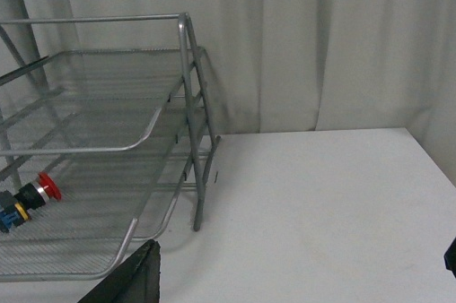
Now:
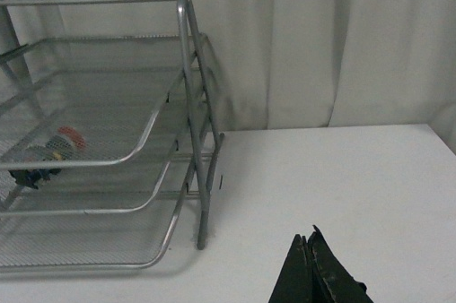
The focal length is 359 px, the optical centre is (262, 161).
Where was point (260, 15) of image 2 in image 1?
[251, 30]
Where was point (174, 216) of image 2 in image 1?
[173, 200]
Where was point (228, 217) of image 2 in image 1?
[221, 205]
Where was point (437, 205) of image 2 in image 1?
[406, 195]
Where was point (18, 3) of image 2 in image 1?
[40, 21]
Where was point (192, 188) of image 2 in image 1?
[190, 180]
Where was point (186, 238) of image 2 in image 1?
[184, 223]
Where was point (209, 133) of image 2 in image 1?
[206, 135]
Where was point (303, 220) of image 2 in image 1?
[288, 207]
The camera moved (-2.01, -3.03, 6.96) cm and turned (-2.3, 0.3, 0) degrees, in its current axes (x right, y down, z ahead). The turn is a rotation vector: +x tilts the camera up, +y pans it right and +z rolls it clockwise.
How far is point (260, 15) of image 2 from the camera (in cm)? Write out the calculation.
In image 1: (251, 30)
Lens distortion: small
With the camera's turn undone = (251, 30) rotated by (2.3, -0.3, 0) degrees = (249, 13)
Shift in x = 249 - 260 = -11 px
Pixels from centre = 249 - 262 = -13 px
Depth = (focal length * move right - pixels from centre * move ahead) / shift = (359 * (-2.01) - (-13) * 6.96) / (-11) = (-721.59 - (-90.48)) / (-11) = -631.11 / (-11) = 57.4 cm
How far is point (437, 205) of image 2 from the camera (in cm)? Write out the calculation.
In image 1: (406, 195)
Lens distortion: small
With the camera's turn undone = (406, 195) rotated by (2.3, -0.3, 0) degrees = (403, 180)
Shift in x = 403 - 437 = -34 px
Pixels from centre = 403 - 262 = 141 px
Depth = (focal length * move right - pixels from centre * move ahead) / shift = (359 * (-2.01) - 141 * 6.96) / (-34) = (-721.59 - 981.36) / (-34) = -1702.95 / (-34) = 50.1 cm
